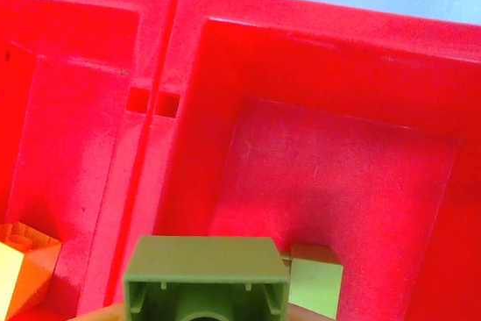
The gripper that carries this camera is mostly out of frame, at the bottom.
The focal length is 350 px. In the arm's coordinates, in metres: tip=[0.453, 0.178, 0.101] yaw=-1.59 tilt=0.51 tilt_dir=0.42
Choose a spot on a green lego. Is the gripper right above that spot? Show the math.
Green lego: pixel (207, 297)
Where the gripper would land: (203, 317)
Error right in the image ~ 0.005 m
Error up in the image ~ 0.012 m
Image right, in the arm's axes = (cos(yaw), sin(yaw)) = (cos(-1.59), sin(-1.59)) = (-0.019, -1.000)
Image up, in the arm's axes = (-sin(yaw), cos(yaw)) = (1.000, -0.019)
Move = error right * image right + error up * image up = 0.005 * (-0.019, -1.000) + 0.012 * (1.000, -0.019) = (0.012, -0.005) m
Target = tip + move = (0.453, 0.178) + (0.012, -0.005) = (0.465, 0.173) m
Distance to move = sqrt(0.012**2 + (-0.005)**2) = 0.013 m
Lined up (within 0.02 m)? 0.013 < 0.02, so yes
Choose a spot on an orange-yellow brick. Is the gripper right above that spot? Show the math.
Orange-yellow brick: pixel (10, 260)
Where the gripper would land: (203, 317)
Error right in the image ~ -0.109 m
Error up in the image ~ 0.001 m
Image right, in the arm's axes = (cos(yaw), sin(yaw)) = (cos(-1.59), sin(-1.59)) = (-0.019, -1.000)
Image up, in the arm's axes = (-sin(yaw), cos(yaw)) = (1.000, -0.019)
Move = error right * image right + error up * image up = -0.109 * (-0.019, -1.000) + 0.001 * (1.000, -0.019) = (0.003, 0.109) m
Target = tip + move = (0.453, 0.178) + (0.003, 0.109) = (0.456, 0.287) m
Distance to move = sqrt(0.003**2 + 0.109**2) = 0.109 m
Lined up (within 0.02 m)? 0.109 >= 0.02, so no
